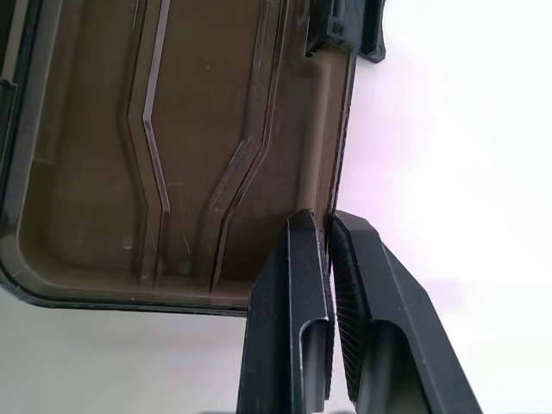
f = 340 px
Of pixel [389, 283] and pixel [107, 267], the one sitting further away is pixel [107, 267].
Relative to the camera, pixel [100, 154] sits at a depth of 89 millimeters.
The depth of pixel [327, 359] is 62 millimeters.
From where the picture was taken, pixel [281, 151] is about 99 millimeters away.
